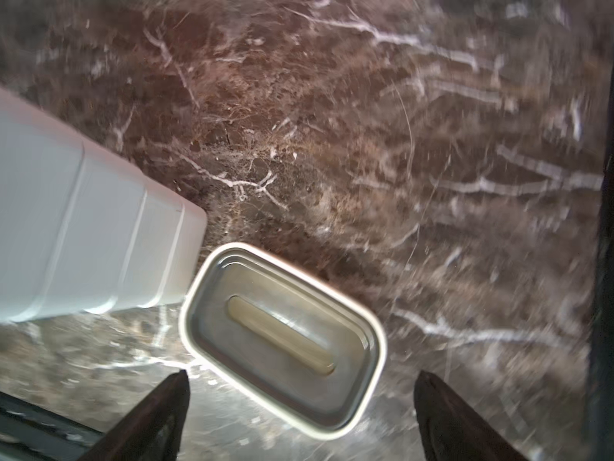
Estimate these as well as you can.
Quick one: depth of the spot at pixel 559,226?
A. 48.1 centimeters
B. 19.9 centimeters
C. 30.9 centimeters
D. 74.8 centimeters

C

For this image, determine the depth of the spot at pixel 43,105.
A. 20.3 centimeters
B. 39.5 centimeters
C. 10.5 centimeters

B

I need to know if the spot at pixel 560,441 is closer than 20 centimeters to the camera.
A. Yes
B. No

B

